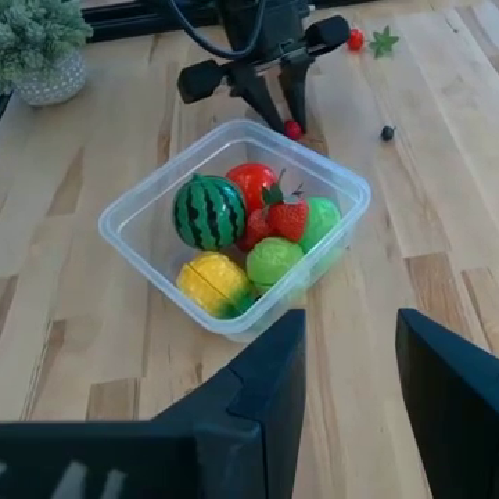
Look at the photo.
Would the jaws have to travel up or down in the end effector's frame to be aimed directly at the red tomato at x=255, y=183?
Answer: For pointing at the red tomato at x=255, y=183, the required vertical shift in the gripper frame is down.
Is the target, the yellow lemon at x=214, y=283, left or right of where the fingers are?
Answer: Left!
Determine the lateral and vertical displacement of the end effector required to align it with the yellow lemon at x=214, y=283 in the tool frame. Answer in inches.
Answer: The alignment correction needed for the yellow lemon at x=214, y=283 in the gripper's own frame is 3.6in to the left and 3.8in down.
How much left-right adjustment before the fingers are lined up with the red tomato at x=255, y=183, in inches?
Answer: It comes to 2.5in to the left.
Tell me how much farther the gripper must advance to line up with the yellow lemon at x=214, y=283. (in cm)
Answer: The yellow lemon at x=214, y=283: 23.1cm.
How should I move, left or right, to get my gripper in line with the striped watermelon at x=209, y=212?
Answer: Left!
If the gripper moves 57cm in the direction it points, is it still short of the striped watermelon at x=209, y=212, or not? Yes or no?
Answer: no
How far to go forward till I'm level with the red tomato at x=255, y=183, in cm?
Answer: It's 29.5cm.
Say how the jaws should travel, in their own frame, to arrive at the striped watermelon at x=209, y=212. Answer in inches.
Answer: It's 3.8in to the left, 1.8in down and 10.2in forward.
